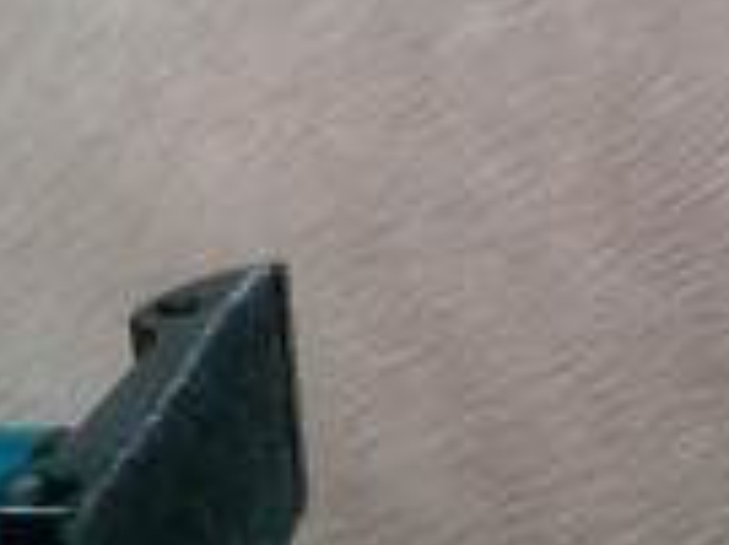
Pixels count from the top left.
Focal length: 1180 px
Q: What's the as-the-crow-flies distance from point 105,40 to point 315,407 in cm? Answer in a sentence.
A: Point 315,407 lies at a distance from point 105,40 of about 8.2 centimeters.
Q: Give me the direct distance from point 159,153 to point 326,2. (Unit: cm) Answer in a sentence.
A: A string stretched from point 159,153 to point 326,2 would measure 3.9 centimeters.
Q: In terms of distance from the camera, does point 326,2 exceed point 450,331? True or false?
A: true
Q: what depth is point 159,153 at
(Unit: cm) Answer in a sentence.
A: From the lens, point 159,153 is about 19.6 centimeters away.
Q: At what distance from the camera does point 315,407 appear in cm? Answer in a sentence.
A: The z-distance from the camera to point 315,407 is 16.7 centimeters.
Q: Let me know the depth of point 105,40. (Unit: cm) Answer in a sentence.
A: The camera sees point 105,40 at a depth of 21.1 centimeters.
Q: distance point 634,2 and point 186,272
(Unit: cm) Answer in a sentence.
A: Point 634,2 and point 186,272 sit about 8.4 centimeters from each other.
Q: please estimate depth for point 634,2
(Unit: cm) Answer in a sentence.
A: The camera's distance to point 634,2 comes out to 19.0 centimeters.
